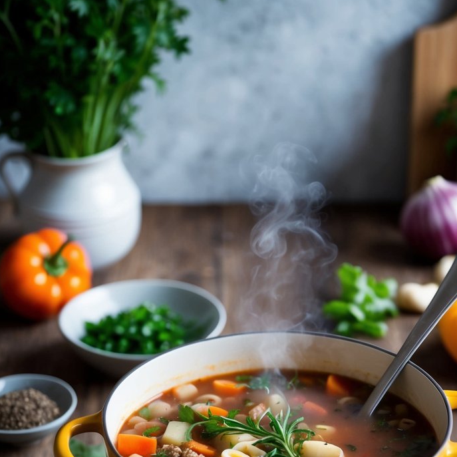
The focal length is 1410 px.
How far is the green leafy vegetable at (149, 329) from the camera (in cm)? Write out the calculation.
Opposite edges: (84, 329), (203, 329)
Real span: about 10.4 cm
Span in the image = 203 - 84 = 119 px
Distance from the camera = focal length * real span / span in the image = 1410 * 10.4 / 119 = 123.2 cm
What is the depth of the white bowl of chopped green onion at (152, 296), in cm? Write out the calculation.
Opposite edges: (75, 351), (211, 294)
Real span: about 13.2 cm
Span in the image = sqrt((211 - 75)^2 + (351 - 294)^2) = 147 px
Distance from the camera = focal length * real span / span in the image = 1410 * 13.2 / 147 = 126.6 cm
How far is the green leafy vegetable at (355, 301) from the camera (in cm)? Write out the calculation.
Opposite edges: (323, 306), (386, 329)
Real span: about 6.2 cm
Span in the image = sqrt((386 - 323)^2 + (329 - 306)^2) = 67 px
Distance from the camera = focal length * real span / span in the image = 1410 * 6.2 / 67 = 130.5 cm
